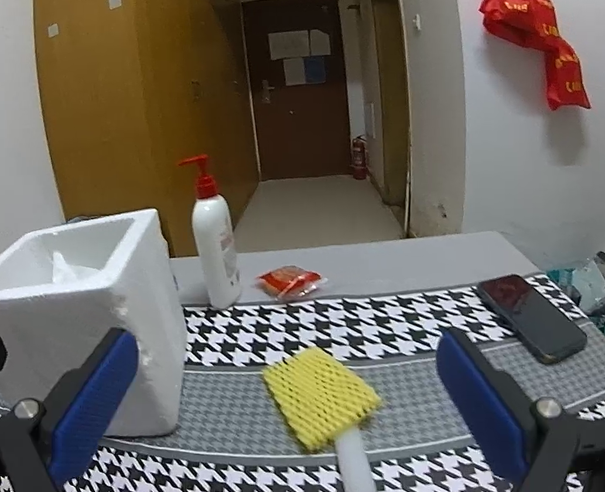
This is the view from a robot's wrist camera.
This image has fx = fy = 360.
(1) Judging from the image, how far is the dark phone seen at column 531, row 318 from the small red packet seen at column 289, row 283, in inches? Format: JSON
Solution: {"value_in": 12.3}
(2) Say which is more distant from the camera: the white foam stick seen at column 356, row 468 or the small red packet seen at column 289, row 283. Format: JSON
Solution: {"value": "small red packet"}
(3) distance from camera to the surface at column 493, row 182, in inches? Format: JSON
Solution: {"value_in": 51.1}
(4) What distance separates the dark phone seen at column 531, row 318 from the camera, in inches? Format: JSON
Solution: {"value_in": 14.0}
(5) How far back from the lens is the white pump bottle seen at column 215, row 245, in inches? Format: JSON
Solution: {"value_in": 17.1}
